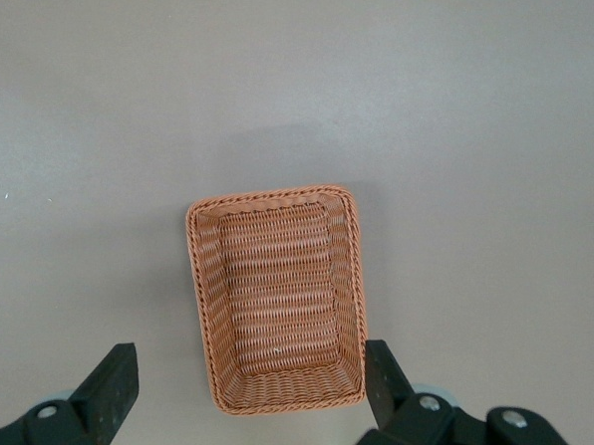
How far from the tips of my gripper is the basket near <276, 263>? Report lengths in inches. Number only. 17.6
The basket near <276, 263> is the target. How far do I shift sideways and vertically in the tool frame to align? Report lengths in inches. 0.5 right / 3.1 down
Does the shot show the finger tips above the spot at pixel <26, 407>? yes
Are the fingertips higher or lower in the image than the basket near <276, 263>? lower
